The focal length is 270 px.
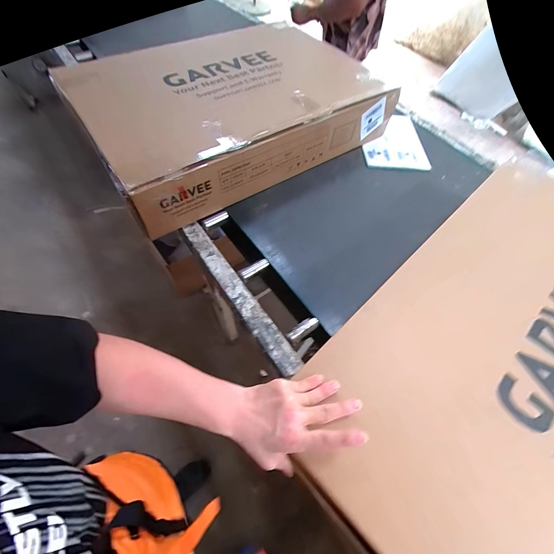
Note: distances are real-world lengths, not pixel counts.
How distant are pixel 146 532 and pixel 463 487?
462 mm

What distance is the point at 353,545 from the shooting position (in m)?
1.019

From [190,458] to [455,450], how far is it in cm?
107.7

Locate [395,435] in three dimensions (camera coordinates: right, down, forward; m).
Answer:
(0.200, 0.267, 0.453)

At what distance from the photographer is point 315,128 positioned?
737 mm

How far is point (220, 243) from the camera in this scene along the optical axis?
1.314m

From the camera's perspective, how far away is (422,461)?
1.402ft

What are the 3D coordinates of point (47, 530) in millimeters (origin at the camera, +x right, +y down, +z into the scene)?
(-178, 196, 208)

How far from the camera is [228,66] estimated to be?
811 millimetres

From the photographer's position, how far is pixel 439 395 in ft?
1.448

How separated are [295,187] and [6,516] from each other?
0.801m

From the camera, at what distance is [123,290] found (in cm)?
156.4

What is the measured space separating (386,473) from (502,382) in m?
0.231

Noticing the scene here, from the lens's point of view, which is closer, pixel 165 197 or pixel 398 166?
pixel 165 197

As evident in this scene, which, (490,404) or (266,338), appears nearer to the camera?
(490,404)

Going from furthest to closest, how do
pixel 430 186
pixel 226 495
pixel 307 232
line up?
pixel 226 495 > pixel 430 186 > pixel 307 232

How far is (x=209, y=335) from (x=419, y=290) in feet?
3.922

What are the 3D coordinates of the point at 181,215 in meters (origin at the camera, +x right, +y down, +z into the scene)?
(-0.243, -0.156, 0.687)

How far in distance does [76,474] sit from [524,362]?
599mm

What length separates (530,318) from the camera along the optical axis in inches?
17.92

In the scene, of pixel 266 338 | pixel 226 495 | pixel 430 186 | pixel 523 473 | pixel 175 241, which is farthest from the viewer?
pixel 175 241

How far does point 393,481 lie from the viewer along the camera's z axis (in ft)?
1.424

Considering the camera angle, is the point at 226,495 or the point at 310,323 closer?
the point at 310,323
